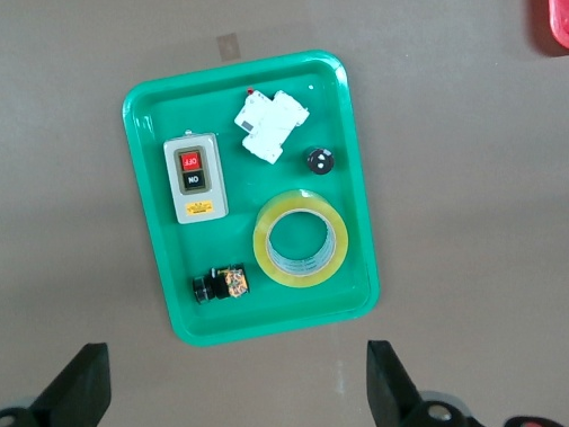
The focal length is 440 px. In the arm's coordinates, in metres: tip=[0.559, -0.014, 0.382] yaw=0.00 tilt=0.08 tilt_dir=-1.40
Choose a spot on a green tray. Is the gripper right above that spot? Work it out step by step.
Green tray: pixel (202, 101)
Spot straight below the gripper: (254, 183)
Offset right in the picture ≈ -0.061 m
Offset up in the picture ≈ 0.101 m
Picture right, in the arm's axes = (cos(yaw), sin(yaw)) = (cos(0.00), sin(0.00)) = (1.000, 0.000)
Picture up, in the arm's axes = (-sin(yaw), cos(yaw)) = (0.000, 1.000)
Move = offset right * picture right + offset up * picture up = -0.061 * (1.000, 0.000) + 0.101 * (0.000, 1.000) = (-0.061, 0.101) m
Target = tip + move = (0.559, -0.014) + (-0.061, 0.101) = (0.498, 0.087) m
Length of the move = sqrt((-0.061)^2 + 0.101^2) = 0.118 m
Lined up (within 0.02 m)? 0.118 >= 0.02, so no
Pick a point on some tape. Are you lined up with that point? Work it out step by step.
Tape: pixel (312, 270)
Spot straight below the gripper: (254, 183)
Offset right in the picture ≈ 0.067 m
Offset up in the picture ≈ -0.101 m
Picture right, in the arm's axes = (cos(yaw), sin(yaw)) = (cos(0.00), sin(0.00)) = (1.000, 0.000)
Picture up, in the arm's axes = (-sin(yaw), cos(yaw)) = (0.000, 1.000)
Move = offset right * picture right + offset up * picture up = 0.067 * (1.000, 0.000) + (-0.101) * (0.000, 1.000) = (0.067, -0.101) m
Target = tip + move = (0.559, -0.014) + (0.067, -0.101) = (0.626, -0.115) m
Length of the move = sqrt(0.067^2 + (-0.101)^2) = 0.121 m
Lined up (within 0.02 m)? 0.121 >= 0.02, so no
